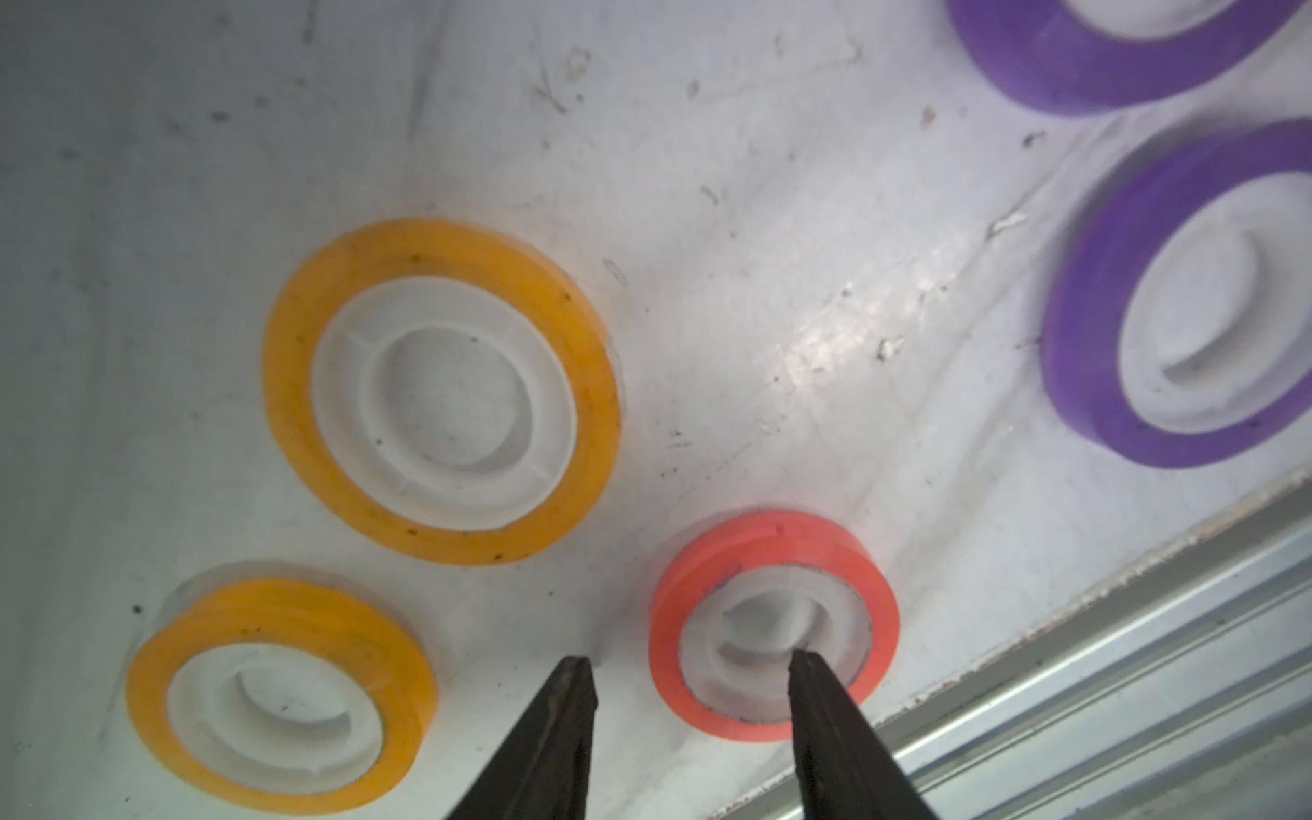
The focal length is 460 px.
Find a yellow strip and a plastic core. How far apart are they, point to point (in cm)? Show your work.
Yellow strip: at (398, 249), depth ≈ 6.5 cm
Plastic core: at (1213, 354), depth ≈ 8.3 cm
Offset across the image ≈ 13.8 cm
Depth offset = 8.3 - 6.5 = 1.8 cm
Total distance = sqrt(offset across the image^2 + depth offset^2) = sqrt(13.8^2 + 1.8^2) = 13.9 cm
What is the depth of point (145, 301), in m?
0.068
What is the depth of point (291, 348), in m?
0.070
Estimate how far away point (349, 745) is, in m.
0.100
